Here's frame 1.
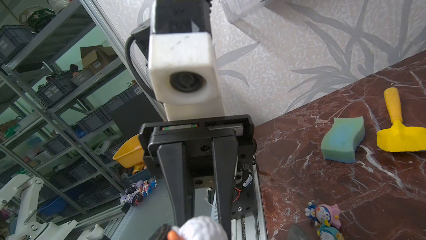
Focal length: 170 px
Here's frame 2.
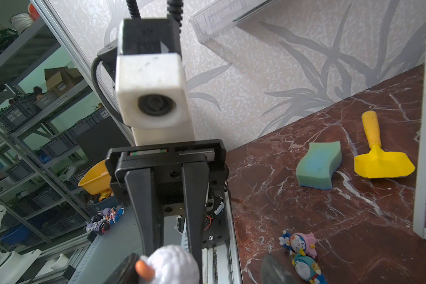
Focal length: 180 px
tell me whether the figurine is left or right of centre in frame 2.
right
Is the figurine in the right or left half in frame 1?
right
